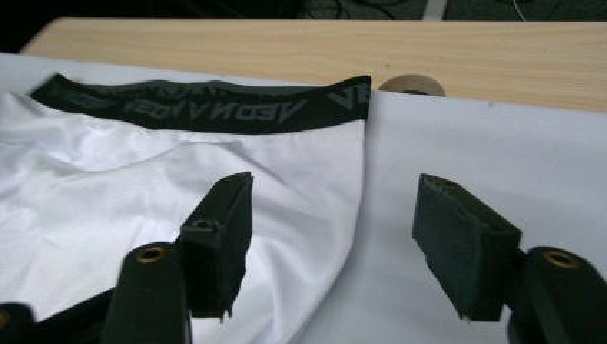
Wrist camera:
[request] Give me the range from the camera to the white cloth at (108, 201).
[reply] 0.234 meters, roughly.
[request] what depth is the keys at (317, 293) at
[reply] This photo doesn't show any keys.
